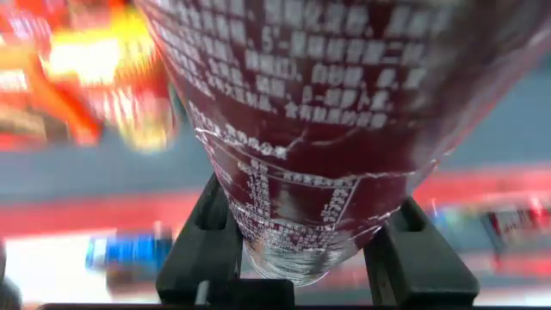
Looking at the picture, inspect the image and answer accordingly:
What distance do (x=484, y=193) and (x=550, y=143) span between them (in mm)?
103

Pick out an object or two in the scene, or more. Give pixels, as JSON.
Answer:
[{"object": "can", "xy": [327, 102]}]

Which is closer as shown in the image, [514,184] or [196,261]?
[196,261]

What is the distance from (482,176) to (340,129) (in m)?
0.28

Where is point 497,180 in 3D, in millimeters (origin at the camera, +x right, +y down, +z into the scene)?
(204, 20, 256)

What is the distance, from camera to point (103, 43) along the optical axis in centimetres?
20.8

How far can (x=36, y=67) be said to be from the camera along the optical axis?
0.703ft

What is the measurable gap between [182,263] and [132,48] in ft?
0.63

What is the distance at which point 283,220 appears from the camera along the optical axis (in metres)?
0.07

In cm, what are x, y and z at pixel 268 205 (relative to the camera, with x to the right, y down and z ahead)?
(-0.2, 1.0, 6.3)

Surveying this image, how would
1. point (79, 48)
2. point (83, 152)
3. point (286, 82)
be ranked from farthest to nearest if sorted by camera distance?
point (83, 152) > point (79, 48) > point (286, 82)

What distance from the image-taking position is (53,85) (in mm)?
228

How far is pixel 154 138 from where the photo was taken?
0.878ft

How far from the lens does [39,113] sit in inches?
9.91

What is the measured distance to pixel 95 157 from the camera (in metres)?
0.29

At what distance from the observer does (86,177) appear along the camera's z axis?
0.28m

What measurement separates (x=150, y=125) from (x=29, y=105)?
106 millimetres

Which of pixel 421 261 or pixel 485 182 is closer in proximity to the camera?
pixel 421 261
